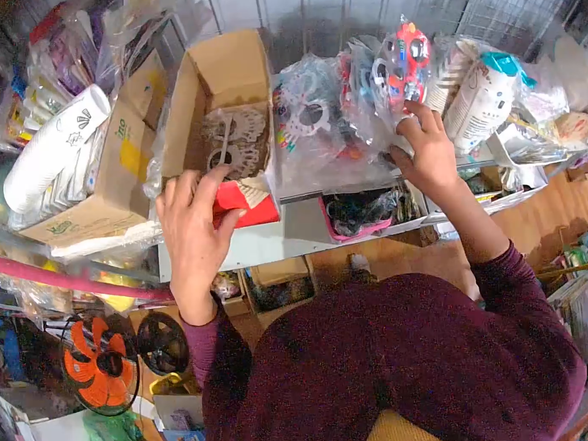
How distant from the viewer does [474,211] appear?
0.974ft

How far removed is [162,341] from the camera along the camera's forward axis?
3.942 ft

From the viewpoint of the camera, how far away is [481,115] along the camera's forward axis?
28.5 cm

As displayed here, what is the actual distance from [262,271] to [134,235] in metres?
0.69

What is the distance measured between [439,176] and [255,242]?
2.294 feet

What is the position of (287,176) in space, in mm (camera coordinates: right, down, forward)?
(-10, -69, 401)

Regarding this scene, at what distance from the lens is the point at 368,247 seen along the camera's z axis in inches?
54.11

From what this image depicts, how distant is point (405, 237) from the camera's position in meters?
1.29

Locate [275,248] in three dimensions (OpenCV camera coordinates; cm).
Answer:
(-6.4, 9.5, 89.0)

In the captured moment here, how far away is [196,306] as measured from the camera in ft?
0.92

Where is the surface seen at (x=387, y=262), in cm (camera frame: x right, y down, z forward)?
(52.5, 23.6, 139.4)

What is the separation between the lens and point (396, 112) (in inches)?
12.52

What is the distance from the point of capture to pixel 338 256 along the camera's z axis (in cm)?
138.6

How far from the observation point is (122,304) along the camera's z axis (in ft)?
2.56
